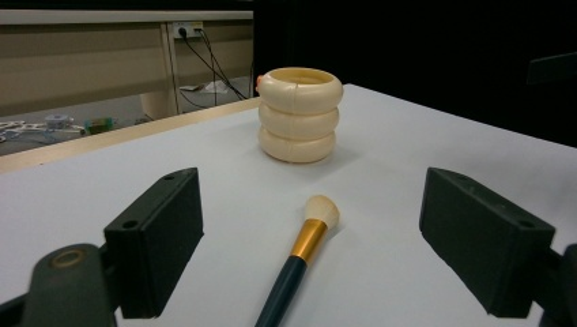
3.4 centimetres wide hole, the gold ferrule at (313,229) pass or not Yes
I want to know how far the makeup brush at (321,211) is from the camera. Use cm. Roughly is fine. 27 centimetres
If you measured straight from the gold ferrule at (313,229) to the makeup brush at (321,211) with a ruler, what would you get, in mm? 22 millimetres
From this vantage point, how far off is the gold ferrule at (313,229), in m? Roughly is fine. 0.25 metres
